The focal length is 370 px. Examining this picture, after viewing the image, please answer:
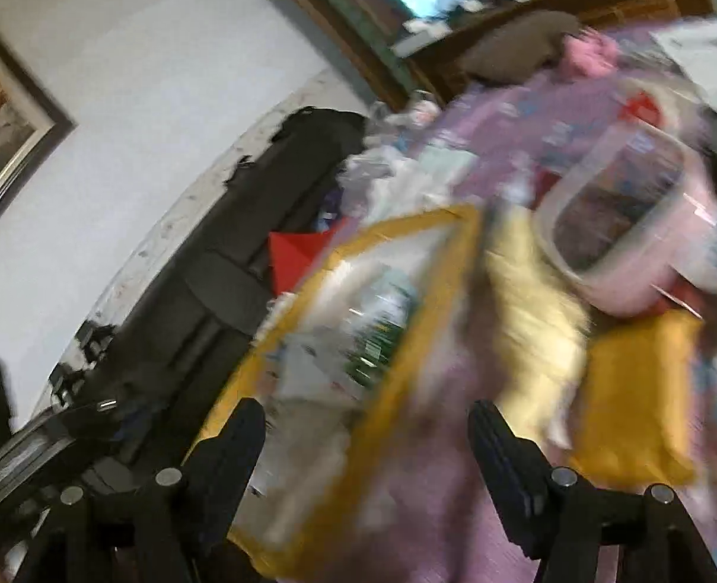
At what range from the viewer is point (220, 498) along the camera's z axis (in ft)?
0.235

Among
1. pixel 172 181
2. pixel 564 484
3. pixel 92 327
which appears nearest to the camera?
pixel 564 484

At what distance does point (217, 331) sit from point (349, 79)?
1.445 m

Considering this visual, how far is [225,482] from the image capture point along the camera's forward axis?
76 mm

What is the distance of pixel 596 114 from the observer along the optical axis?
1.009 ft

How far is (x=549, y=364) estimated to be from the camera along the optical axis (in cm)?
15.8

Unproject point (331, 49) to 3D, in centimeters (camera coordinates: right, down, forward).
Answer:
(-15.0, -128.1, 162.4)

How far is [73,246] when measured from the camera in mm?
1071

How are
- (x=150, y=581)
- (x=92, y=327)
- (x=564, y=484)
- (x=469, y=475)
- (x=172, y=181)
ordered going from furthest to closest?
1. (x=172, y=181)
2. (x=92, y=327)
3. (x=469, y=475)
4. (x=564, y=484)
5. (x=150, y=581)

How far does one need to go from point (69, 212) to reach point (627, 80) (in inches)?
63.60

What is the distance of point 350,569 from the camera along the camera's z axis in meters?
0.165

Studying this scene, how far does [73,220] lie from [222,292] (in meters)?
0.697

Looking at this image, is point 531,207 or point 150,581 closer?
point 150,581

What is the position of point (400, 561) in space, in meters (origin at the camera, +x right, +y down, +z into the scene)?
(0.021, 0.141, 0.153)

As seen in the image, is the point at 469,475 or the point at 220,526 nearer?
the point at 220,526

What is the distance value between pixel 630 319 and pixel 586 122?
279 mm

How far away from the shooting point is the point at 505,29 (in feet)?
1.592

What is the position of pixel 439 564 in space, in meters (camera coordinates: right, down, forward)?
(0.039, 0.134, 0.140)

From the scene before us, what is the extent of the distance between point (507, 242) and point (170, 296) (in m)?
1.181

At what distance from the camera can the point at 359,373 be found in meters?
0.238

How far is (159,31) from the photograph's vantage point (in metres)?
1.136

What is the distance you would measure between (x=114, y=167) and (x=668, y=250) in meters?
1.569

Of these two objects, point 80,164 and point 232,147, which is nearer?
point 80,164
